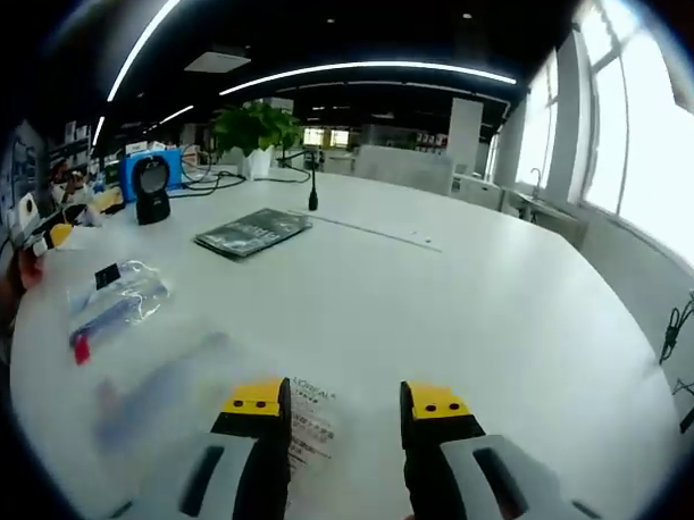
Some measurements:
Q1. I want to know how far the spot at pixel (452, 93) is from the spot at pixel (190, 410). Measure in centimetres.
A1. about 553.3 cm

Q2. Distance of the spot at pixel (537, 153) relative to the spot at pixel (515, 281) (centimetres)?
A2. about 306.7 cm

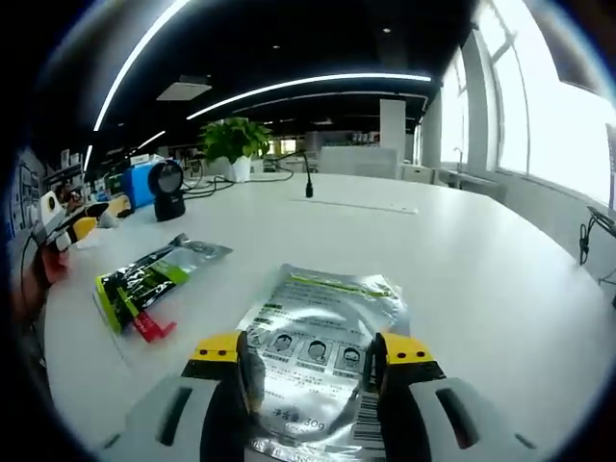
Q3. I want to know how far the spot at pixel (453, 238) is from the spot at pixel (211, 115). Measure in centimetres.
A3. about 607.1 cm

Q4. Distance of the spot at pixel (320, 166) relative to the spot at pixel (306, 295) (centimetres)?
A4. about 107.3 cm

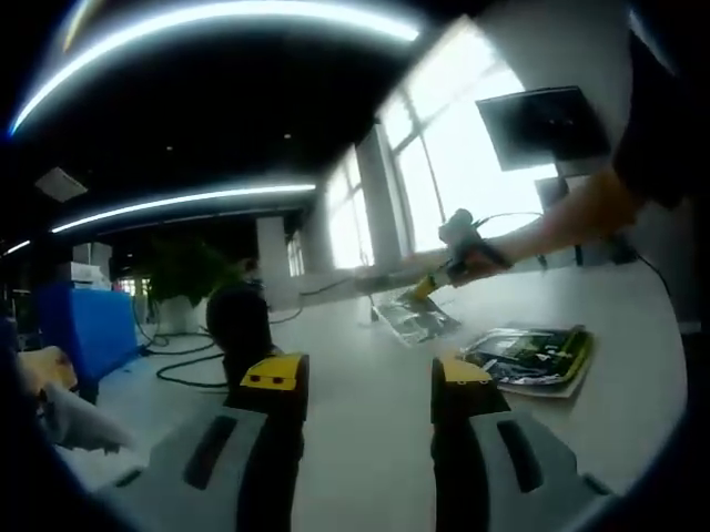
Q5. I want to know how far the spot at pixel (398, 401) is from the spot at pixel (385, 314). Measure in centimetres.
A5. about 26.7 cm

Q6. Distance of the spot at pixel (423, 174) relative to the spot at pixel (388, 435) (centimetres)?
A6. about 221.7 cm

